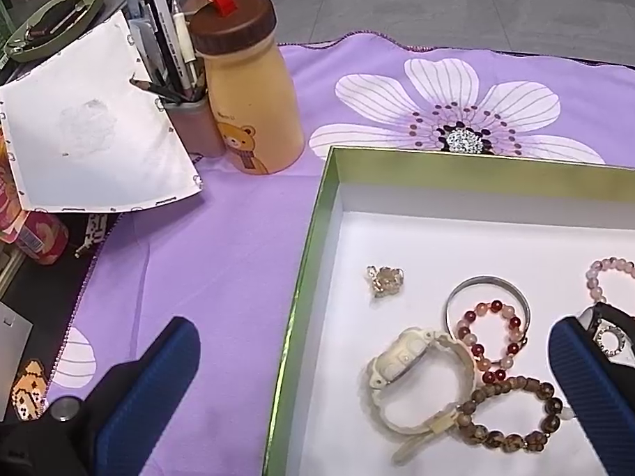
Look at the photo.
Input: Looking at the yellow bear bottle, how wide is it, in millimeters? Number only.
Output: 63
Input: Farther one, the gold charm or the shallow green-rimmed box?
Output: gold charm
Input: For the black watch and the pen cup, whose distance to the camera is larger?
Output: pen cup
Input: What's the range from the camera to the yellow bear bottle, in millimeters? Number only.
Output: 293
